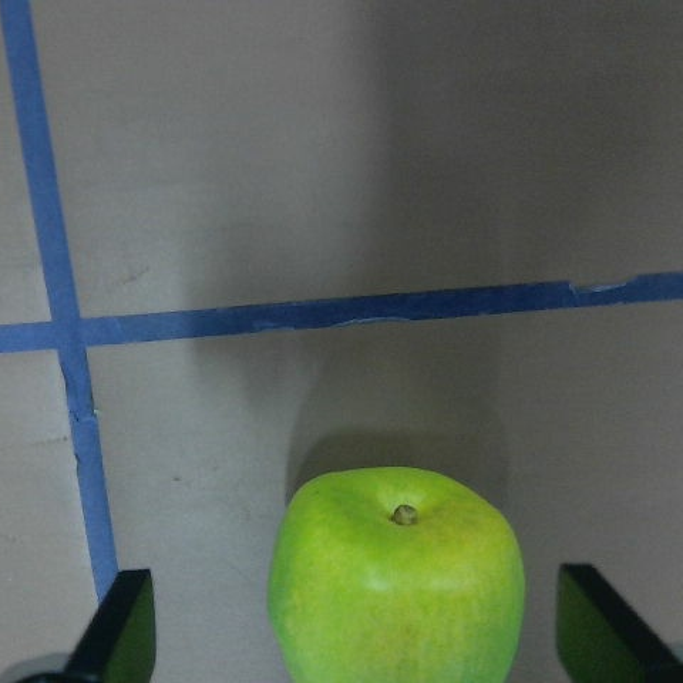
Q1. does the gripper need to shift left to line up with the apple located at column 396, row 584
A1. no

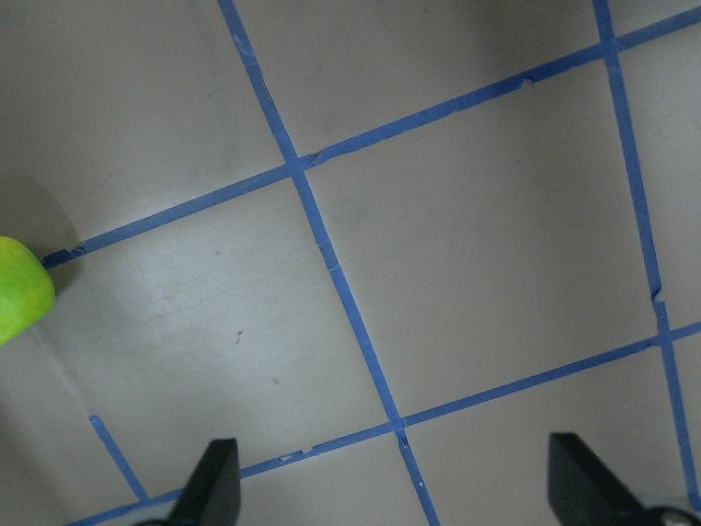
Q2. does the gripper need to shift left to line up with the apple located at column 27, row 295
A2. yes

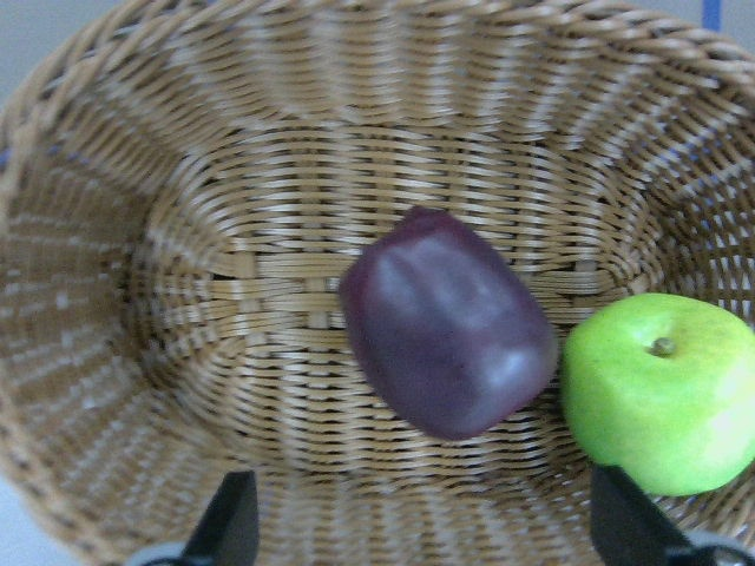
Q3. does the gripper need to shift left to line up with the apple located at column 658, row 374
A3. no

